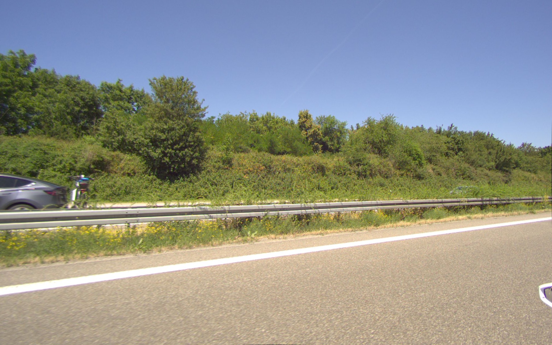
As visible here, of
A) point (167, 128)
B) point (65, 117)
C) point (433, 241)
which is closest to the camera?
point (433, 241)

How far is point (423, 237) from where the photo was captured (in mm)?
7090

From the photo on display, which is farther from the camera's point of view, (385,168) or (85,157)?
(385,168)

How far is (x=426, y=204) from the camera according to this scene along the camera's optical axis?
39.5ft

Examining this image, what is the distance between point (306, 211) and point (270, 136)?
31971mm

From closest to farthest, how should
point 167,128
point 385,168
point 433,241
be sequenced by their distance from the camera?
point 433,241 < point 167,128 < point 385,168

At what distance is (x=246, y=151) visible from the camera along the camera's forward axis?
123 feet

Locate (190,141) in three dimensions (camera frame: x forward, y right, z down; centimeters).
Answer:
(2919, -907, -327)

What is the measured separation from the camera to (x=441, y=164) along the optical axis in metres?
55.4

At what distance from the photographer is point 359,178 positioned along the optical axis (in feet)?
132

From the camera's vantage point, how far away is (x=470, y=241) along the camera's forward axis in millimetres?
6786

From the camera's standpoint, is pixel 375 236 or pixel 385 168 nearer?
pixel 375 236

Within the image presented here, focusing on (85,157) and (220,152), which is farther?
(220,152)

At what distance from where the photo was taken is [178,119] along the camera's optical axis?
2866 cm

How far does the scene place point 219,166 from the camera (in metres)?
32.3

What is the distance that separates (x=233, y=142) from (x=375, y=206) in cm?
2756

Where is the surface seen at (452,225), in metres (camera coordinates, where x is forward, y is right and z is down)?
(8.99, 5.55, 1.56)

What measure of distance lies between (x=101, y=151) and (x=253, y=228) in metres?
24.5

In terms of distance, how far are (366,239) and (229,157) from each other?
2774 cm

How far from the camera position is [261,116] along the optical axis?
51994 millimetres

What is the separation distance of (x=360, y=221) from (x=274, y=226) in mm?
3098

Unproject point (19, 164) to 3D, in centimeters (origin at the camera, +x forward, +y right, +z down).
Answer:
(2289, -2088, -80)

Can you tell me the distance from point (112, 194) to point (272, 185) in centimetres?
2420
